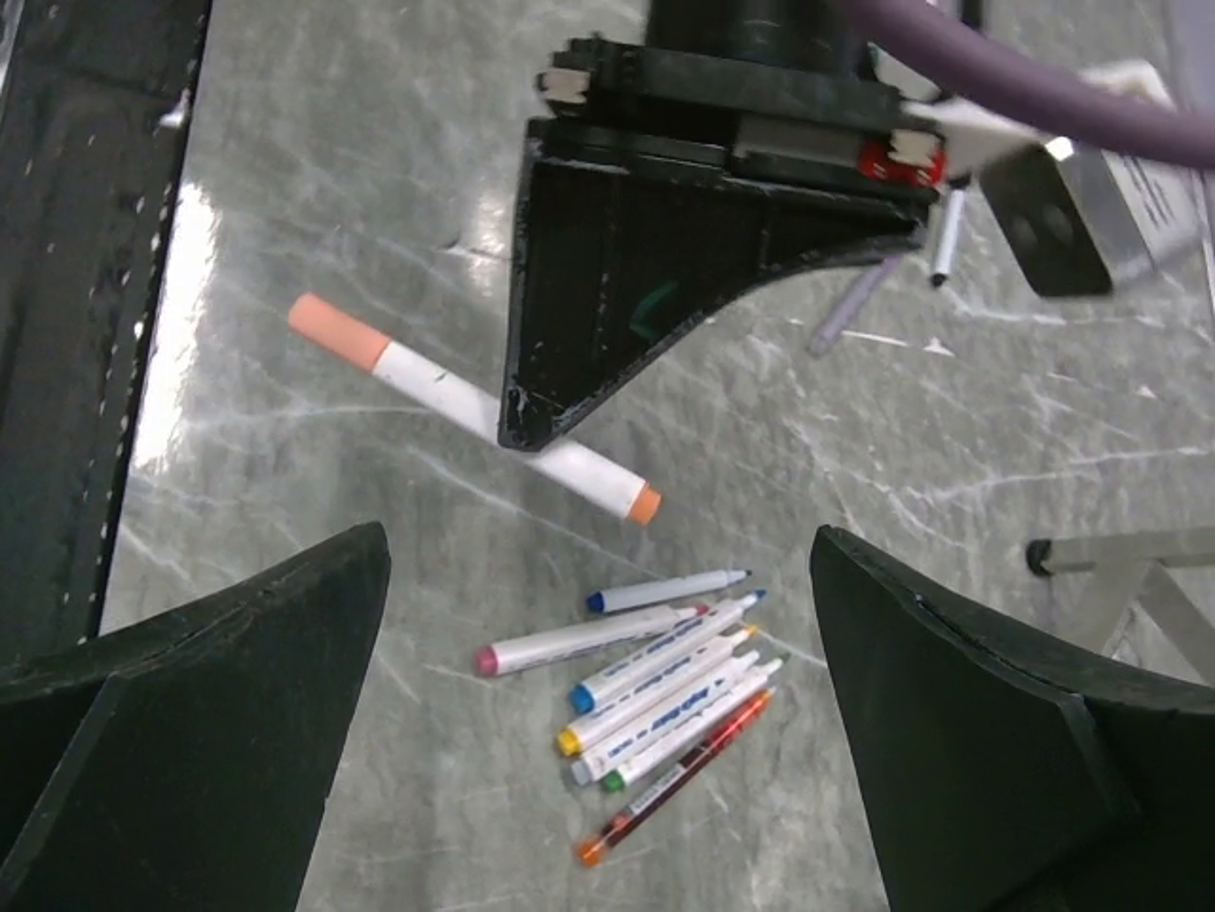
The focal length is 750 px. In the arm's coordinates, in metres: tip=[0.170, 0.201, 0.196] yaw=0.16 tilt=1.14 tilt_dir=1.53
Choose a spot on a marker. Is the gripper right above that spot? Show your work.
Marker: at (545, 646)
Where the gripper would land: (442, 586)
Offset right in the picture ~ 0.045 m
Offset up in the picture ~ -0.025 m
Picture right, in the arm's axes = (cos(yaw), sin(yaw)) = (cos(0.16), sin(0.16)) = (0.987, 0.159)
Picture up, in the arm's axes = (-sin(yaw), cos(yaw)) = (-0.159, 0.987)
Move = offset right * picture right + offset up * picture up = 0.045 * (0.987, 0.159) + (-0.025) * (-0.159, 0.987) = (0.048, -0.018) m
Goal = tip + move = (0.170, 0.201) + (0.048, -0.018) = (0.218, 0.183) m
Distance to move = sqrt(0.048**2 + (-0.018)**2) = 0.051 m
Lined up (within 0.02 m)? 0.051 >= 0.02, so no
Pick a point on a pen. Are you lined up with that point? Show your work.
Pen: at (648, 593)
Where the gripper would land: (442, 586)
Offset right in the picture ~ 0.094 m
Offset up in the picture ~ -0.002 m
Picture right, in the arm's axes = (cos(yaw), sin(yaw)) = (cos(0.16), sin(0.16)) = (0.987, 0.159)
Picture up, in the arm's axes = (-sin(yaw), cos(yaw)) = (-0.159, 0.987)
Move = offset right * picture right + offset up * picture up = 0.094 * (0.987, 0.159) + (-0.002) * (-0.159, 0.987) = (0.093, 0.013) m
Goal = tip + move = (0.170, 0.201) + (0.093, 0.013) = (0.263, 0.214) m
Distance to move = sqrt(0.093**2 + 0.013**2) = 0.094 m
Lined up (within 0.02 m)? 0.094 >= 0.02, so no
